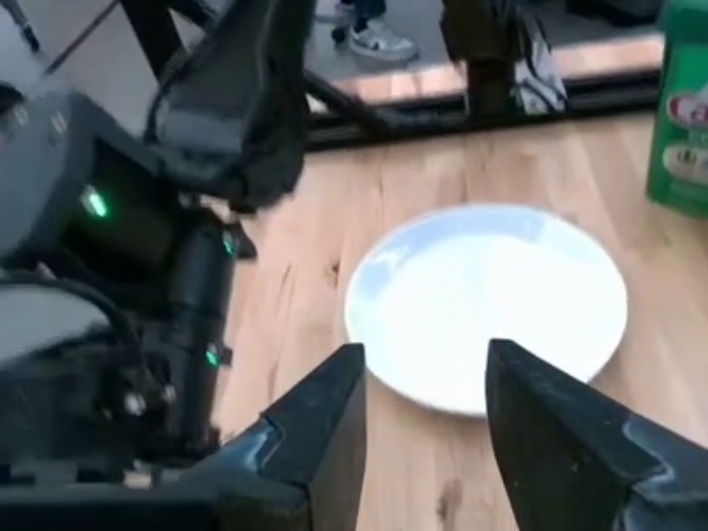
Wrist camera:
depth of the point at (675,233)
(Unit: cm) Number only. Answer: 50.7
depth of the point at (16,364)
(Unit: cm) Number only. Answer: 20.9
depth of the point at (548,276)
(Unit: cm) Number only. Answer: 48.9
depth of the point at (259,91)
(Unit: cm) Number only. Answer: 29.2
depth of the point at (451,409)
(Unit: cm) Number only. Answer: 40.8
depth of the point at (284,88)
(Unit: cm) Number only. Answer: 30.5
